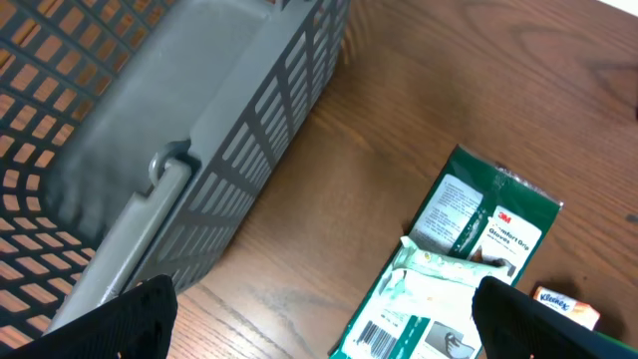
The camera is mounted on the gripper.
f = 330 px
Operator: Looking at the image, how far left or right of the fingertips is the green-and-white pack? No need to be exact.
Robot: Right 19 centimeters
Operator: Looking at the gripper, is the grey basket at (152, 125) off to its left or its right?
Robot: Left
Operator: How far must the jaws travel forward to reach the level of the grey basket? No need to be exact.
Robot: 32 centimeters
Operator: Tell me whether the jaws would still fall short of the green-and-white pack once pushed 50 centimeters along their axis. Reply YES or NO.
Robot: NO
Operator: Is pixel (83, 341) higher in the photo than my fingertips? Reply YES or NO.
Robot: NO
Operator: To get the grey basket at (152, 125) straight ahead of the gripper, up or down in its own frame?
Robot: Down
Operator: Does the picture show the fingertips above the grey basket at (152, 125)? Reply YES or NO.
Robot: NO
